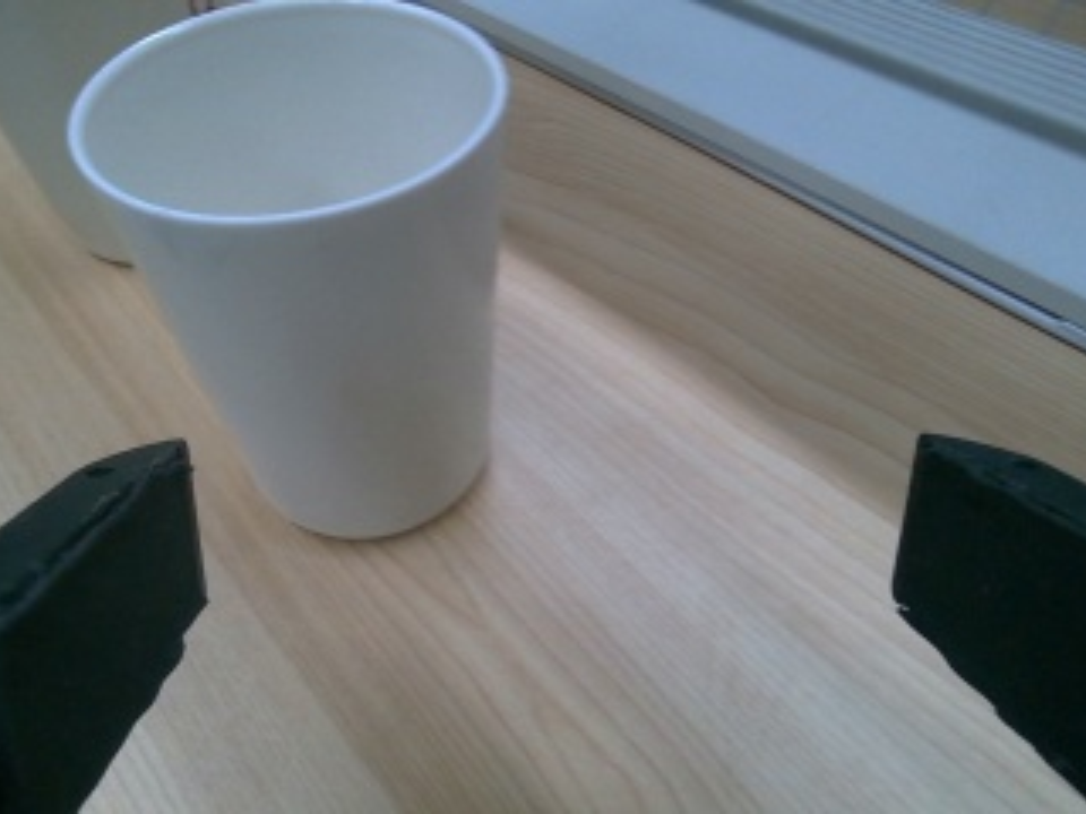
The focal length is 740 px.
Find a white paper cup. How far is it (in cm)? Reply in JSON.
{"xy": [286, 127], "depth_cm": 16.4}
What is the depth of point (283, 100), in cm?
16.0
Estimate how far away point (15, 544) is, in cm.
6.4
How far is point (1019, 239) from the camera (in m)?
0.229
